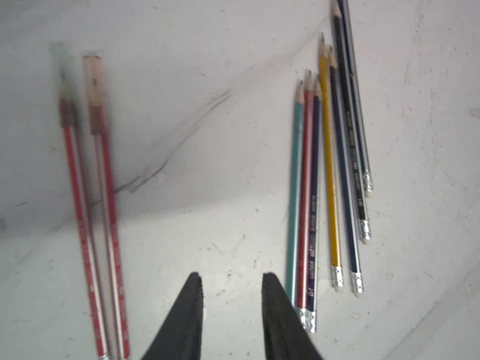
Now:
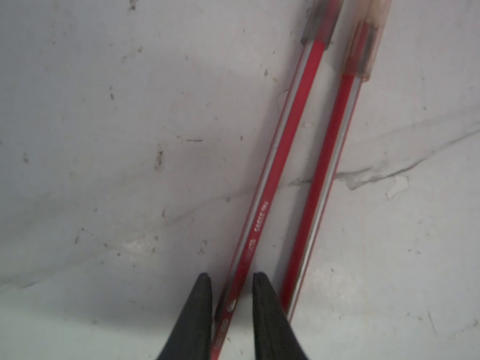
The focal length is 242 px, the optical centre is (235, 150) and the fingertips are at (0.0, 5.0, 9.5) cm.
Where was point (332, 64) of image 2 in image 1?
[88, 131]
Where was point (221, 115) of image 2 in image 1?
[33, 183]
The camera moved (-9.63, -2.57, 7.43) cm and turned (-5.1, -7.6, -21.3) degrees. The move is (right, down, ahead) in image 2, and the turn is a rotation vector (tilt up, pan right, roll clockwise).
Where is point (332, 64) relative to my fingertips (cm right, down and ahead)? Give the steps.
Match in image 1: (88, 131)
Lens distortion: small
Without the rotation = (88, 131) rotated by (5.1, 7.6, 21.3) degrees = (145, 67)
Parallax in x = 145 - 332 = -187 px
Pixels from centre = 145 - 235 = -90 px
Depth = (focal length · move right - pixels from centre · move ahead) / parallax = (242 · (-9.63) - (-90) · 7.43) / (-187) = (-2330.46 - (-668.7)) / (-187) = -1661.76 / (-187) = 8.9 cm
Right of the camera ≈ 3.6 cm
Down from the camera ≈ -2.9 cm
Offset = (right, down, depth) - fingertips = (3.6, -2.9, 8.9) - (0.0, 5.0, 9.5) = (3.6, -7.9, -0.6) cm
If I closed now, would that point be between the fingertips? no
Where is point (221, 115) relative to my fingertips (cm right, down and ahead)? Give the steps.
Match in image 1: (33, 183)
Lens distortion: small
Without the rotation = (33, 183) rotated by (5.1, 7.6, 21.3) degrees = (86, 96)
Parallax in x = 86 - 221 = -135 px
Pixels from centre = 86 - 235 = -149 px
Depth = (focal length · move right - pixels from centre · move ahead) / parallax = (242 · (-9.63) - (-149) · 7.43) / (-135) = (-2330.46 - (-1107.07)) / (-135) = -1223.39 / (-135) = 9.1 cm
Right of the camera = (x - centre x) · depth / focal length = (221 - 235) · 9.1 / 242 = -0.5 cm
Down from the camera = (y - centre y) · depth / focal length = (115 - 150) · 9.1 / 242 = -1.3 cm
Offset = (right, down, depth) - fingertips = (-0.5, -1.3, 9.1) - (0.0, 5.0, 9.5) = (-0.5, -6.3, -0.4) cm
If I closed now, would that point be between the fingertips? no
